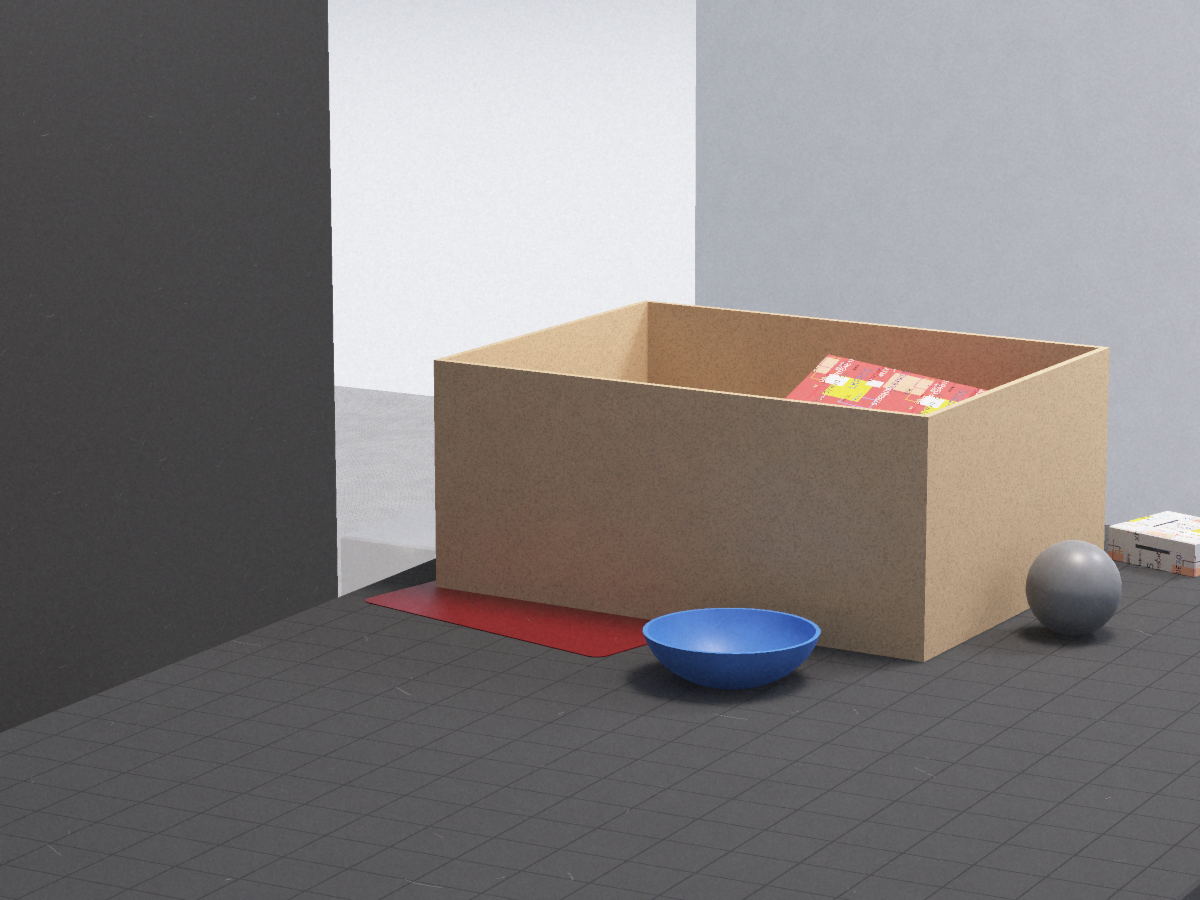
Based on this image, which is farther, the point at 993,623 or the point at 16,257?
the point at 16,257

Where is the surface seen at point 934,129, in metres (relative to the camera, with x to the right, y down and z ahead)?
(0.667, -0.639, 7.179)

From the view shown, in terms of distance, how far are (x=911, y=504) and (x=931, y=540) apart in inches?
1.14

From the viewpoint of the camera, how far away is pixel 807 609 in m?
2.489

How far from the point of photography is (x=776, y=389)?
110.72 inches

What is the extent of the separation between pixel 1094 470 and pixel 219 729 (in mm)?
729

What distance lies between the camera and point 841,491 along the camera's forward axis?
2.458 meters

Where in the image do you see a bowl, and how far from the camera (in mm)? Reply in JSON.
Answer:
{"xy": [731, 645], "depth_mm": 2450}

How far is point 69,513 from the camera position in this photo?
287.2cm

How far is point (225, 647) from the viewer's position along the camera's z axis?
98.06 inches

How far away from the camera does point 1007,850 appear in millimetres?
2058

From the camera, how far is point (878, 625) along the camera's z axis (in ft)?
8.077

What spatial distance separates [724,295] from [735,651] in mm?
5505

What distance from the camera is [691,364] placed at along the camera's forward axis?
284.9 centimetres

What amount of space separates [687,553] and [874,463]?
167 mm

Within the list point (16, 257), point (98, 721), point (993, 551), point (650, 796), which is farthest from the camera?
point (16, 257)

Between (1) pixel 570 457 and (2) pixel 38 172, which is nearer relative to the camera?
(1) pixel 570 457

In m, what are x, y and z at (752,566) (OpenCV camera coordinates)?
(0.106, 0.081, 2.506)
